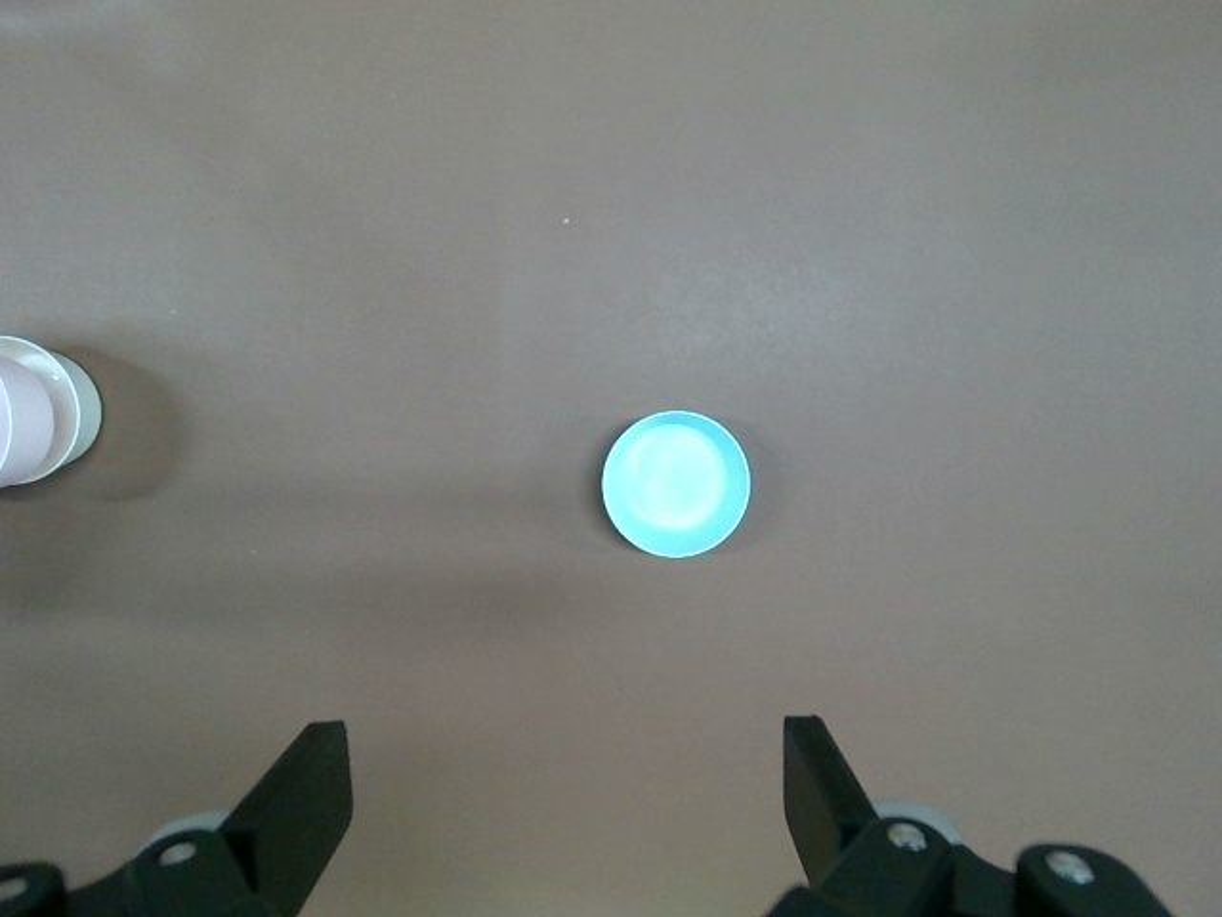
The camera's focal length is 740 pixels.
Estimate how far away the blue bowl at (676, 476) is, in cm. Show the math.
True size: about 12.2 cm
Edges: (602, 484), (749, 484)
Size in pixels = 749 - 602 = 147 px
Distance from the camera = focal length * true size / size in pixels = 740 * 12.2 / 147 = 61.4 cm
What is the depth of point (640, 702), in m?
0.666
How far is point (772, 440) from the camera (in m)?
0.644
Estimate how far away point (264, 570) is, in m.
0.657
